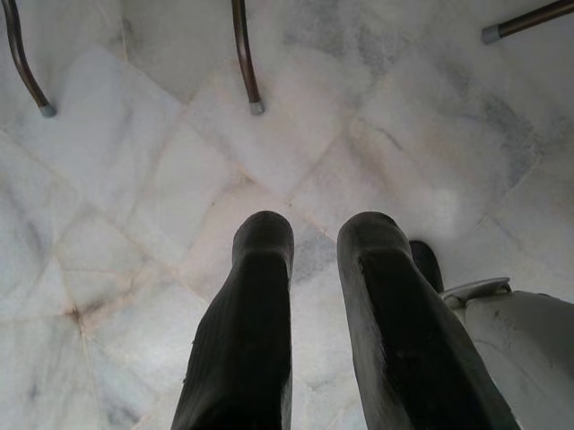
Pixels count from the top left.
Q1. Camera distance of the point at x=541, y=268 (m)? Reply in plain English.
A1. The depth is 0.555 meters.

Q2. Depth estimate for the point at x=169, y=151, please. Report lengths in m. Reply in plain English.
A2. Depth: 0.649 meters.

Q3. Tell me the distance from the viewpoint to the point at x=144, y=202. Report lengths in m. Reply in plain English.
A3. Maybe 0.661 meters.

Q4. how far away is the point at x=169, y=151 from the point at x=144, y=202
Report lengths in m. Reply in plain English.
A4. I get 0.103 meters.

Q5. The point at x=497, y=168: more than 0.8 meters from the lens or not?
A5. No.

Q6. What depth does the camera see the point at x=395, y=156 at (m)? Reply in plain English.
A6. It's about 0.586 meters away.

